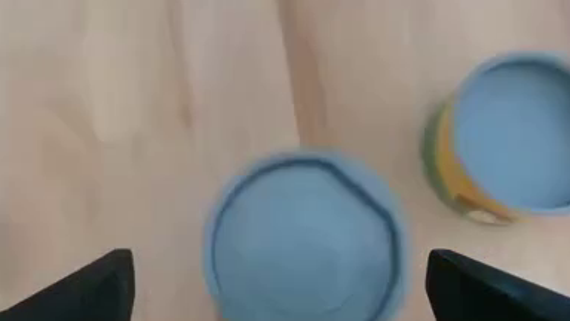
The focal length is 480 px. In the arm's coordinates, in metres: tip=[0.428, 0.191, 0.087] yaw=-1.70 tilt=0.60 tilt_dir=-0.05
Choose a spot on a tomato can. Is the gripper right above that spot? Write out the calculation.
Tomato can: at (529, 137)
Spot straight below the gripper: (283, 276)
Error right in the image ≈ 0.096 m
Error up in the image ≈ 0.054 m
Image right, in the arm's axes = (cos(yaw), sin(yaw)) = (cos(-1.70), sin(-1.70)) = (-0.129, -0.992)
Image up, in the arm's axes = (-sin(yaw), cos(yaw)) = (0.992, -0.129)
Move = error right · image right + error up · image up = 0.096 · (-0.129, -0.992) + 0.054 · (0.992, -0.129) = (0.041, -0.102) m
New position = tip + move = (0.428, 0.191) + (0.041, -0.102) = (0.469, 0.089) m
Distance to move = √(0.041² + (-0.102)²) = 0.110 m
Lined up (within 0.02 m)? 0.110 ≥ 0.02, so no
